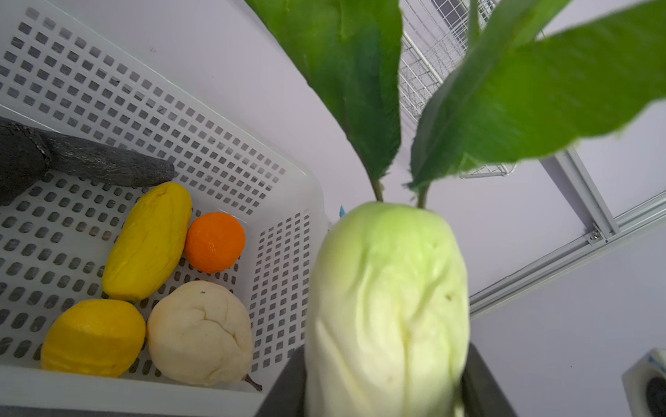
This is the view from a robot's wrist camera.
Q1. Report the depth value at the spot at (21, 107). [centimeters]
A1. around 30.8 cm

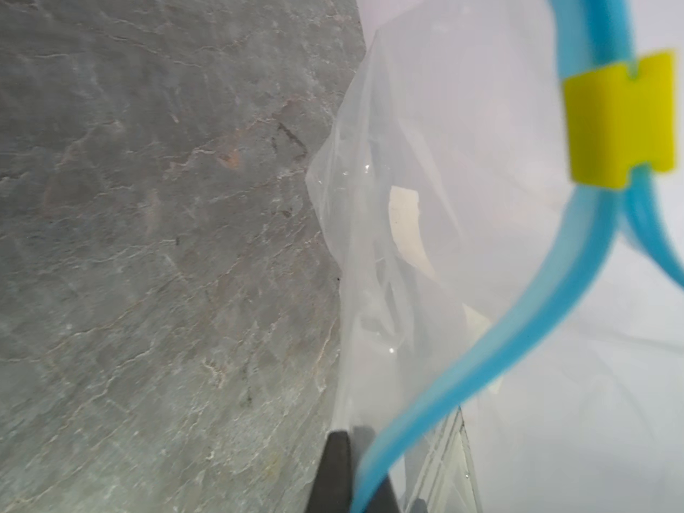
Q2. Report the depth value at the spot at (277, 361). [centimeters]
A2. around 28.6 cm

